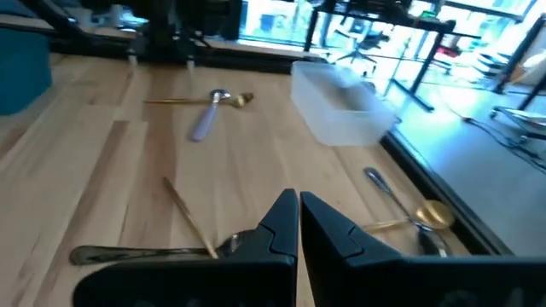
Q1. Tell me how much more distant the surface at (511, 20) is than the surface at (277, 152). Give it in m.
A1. 3.32 m

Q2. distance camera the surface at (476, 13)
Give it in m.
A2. 3.69 m

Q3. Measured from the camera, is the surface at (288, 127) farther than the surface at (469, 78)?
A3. no

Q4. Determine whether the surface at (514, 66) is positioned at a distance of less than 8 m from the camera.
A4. yes

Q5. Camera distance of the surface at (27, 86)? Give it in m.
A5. 0.36 m

